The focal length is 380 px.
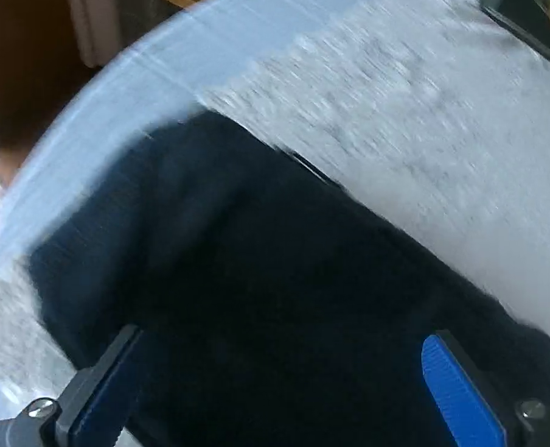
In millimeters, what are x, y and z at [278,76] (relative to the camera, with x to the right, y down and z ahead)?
(3, -125, 303)

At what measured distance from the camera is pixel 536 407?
64 mm

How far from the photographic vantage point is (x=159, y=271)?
0.613ft

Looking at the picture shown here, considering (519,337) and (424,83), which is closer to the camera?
(519,337)

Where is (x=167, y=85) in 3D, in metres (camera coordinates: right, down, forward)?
(-0.089, -0.114, 0.288)

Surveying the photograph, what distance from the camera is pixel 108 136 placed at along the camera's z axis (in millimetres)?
260

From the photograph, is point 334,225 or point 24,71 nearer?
point 334,225

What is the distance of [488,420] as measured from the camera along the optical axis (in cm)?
6.6

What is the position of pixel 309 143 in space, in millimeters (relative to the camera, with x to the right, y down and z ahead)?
(26, -59, 272)

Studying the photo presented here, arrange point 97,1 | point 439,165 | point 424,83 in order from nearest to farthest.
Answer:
point 439,165 < point 424,83 < point 97,1

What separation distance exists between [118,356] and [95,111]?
0.242m

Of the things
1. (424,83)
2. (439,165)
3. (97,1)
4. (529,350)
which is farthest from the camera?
(97,1)

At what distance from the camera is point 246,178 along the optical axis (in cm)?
20.3

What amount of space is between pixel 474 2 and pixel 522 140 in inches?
11.24

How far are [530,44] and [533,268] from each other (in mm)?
386

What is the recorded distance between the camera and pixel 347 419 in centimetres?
16.7

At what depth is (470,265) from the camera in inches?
9.50

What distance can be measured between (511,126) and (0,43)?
58.77 inches

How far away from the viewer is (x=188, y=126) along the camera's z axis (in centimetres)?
21.6

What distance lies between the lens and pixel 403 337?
185 mm

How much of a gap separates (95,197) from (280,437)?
0.167m

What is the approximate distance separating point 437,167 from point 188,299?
213 mm

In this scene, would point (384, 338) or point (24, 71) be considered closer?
point (384, 338)
